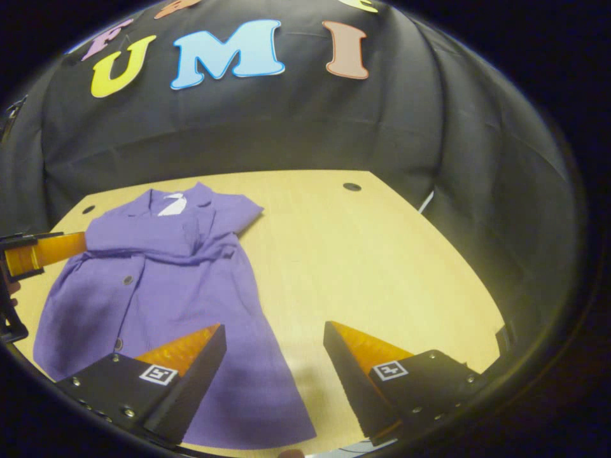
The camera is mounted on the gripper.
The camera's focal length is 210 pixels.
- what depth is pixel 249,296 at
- 227 mm from the camera.
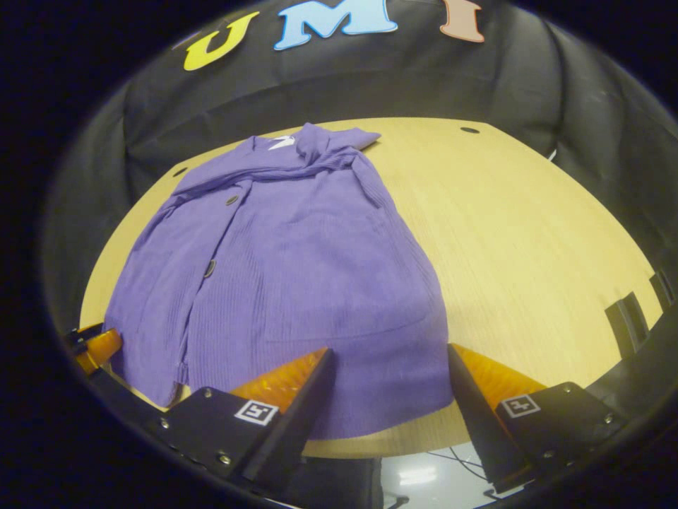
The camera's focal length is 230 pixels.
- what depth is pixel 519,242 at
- 173 mm from the camera.
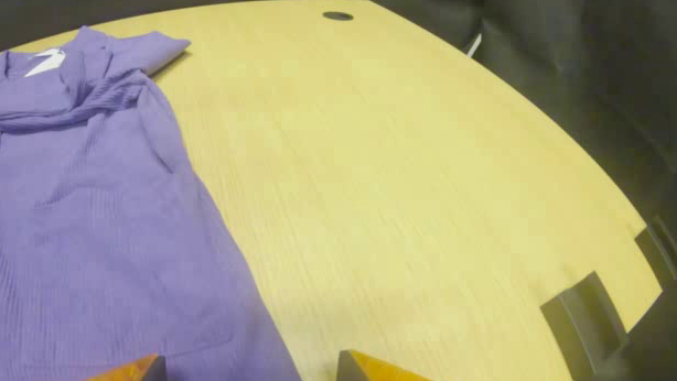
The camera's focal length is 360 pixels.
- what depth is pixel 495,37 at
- 663 mm from the camera.
